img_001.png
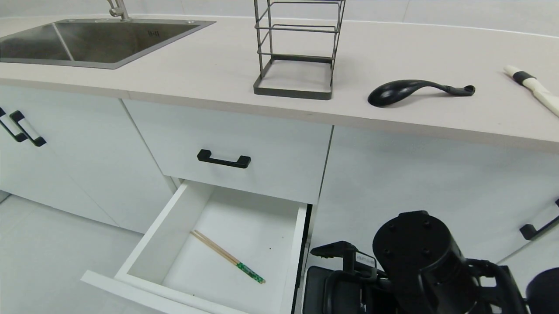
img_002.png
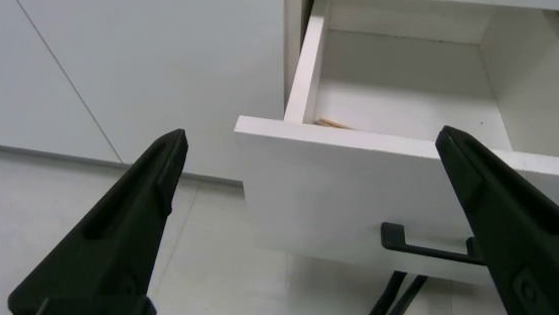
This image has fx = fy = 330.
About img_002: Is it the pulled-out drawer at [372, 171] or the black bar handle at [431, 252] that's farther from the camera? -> the black bar handle
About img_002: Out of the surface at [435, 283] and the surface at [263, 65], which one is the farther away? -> the surface at [435, 283]
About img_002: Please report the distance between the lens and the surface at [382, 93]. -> 51.9 centimetres
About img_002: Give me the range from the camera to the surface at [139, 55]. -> 50.6 centimetres
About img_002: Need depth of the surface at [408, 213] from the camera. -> 28.6 centimetres
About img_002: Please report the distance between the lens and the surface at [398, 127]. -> 47.4 centimetres
